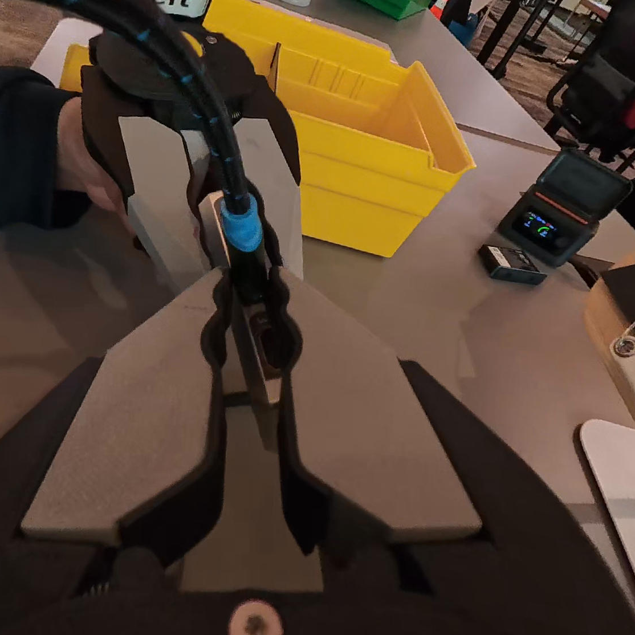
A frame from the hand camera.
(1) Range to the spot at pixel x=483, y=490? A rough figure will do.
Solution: 7 centimetres
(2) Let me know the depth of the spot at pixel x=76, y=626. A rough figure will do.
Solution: 5 centimetres
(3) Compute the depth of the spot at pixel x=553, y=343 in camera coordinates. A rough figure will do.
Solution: 43 centimetres
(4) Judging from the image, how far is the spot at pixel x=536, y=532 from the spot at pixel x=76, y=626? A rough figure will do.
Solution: 6 centimetres
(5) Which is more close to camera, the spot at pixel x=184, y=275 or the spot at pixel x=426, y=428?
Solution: the spot at pixel x=426, y=428
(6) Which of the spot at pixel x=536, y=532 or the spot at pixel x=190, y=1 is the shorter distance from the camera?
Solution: the spot at pixel x=536, y=532
